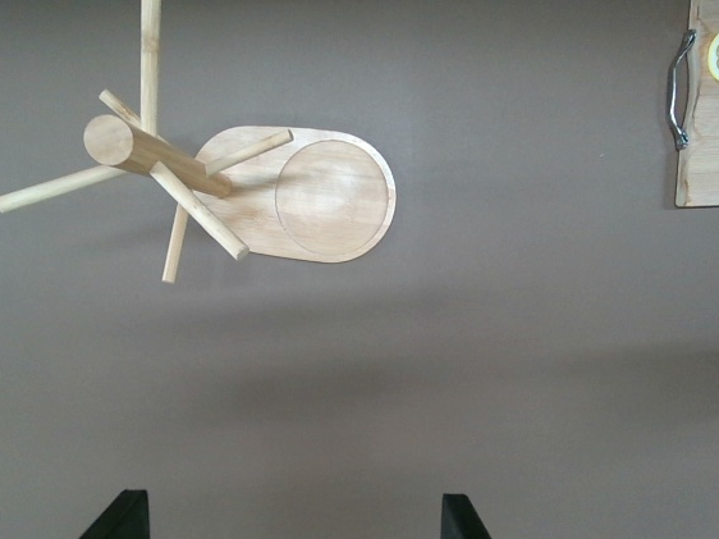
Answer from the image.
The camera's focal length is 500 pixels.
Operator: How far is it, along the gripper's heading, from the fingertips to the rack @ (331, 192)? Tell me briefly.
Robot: To be level with the rack @ (331, 192), the gripper must still advance 37.6cm.
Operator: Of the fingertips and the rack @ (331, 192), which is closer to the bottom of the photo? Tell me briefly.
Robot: The fingertips are closer to the bottom edge than the rack @ (331, 192).
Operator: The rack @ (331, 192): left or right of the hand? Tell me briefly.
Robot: In the photo, the rack @ (331, 192) is found to the right of the gripper.
